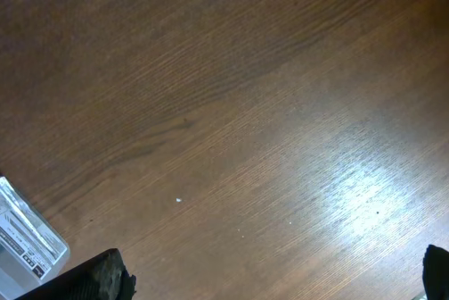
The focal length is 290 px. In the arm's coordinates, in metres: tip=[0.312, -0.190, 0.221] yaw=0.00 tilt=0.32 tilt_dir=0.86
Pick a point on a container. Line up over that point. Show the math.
Container: pixel (25, 250)
Going straight down, the gripper lands at: (219, 152)
Error right in the image ≈ -0.168 m
Error up in the image ≈ -0.070 m
Image right, in the arm's axes = (cos(yaw), sin(yaw)) = (cos(0.00), sin(0.00)) = (1.000, 0.000)
Image up, in the arm's axes = (-sin(yaw), cos(yaw)) = (0.000, 1.000)
Move = error right · image right + error up · image up = -0.168 · (1.000, 0.000) + (-0.070) · (0.000, 1.000) = (-0.168, -0.070) m
Target = tip + move = (0.312, -0.190) + (-0.168, -0.070) = (0.144, -0.260) m
Length of the move = √((-0.168)² + (-0.070)²) = 0.182 m
Already lined up (within 0.02 m)? 0.182 ≥ 0.02, so no
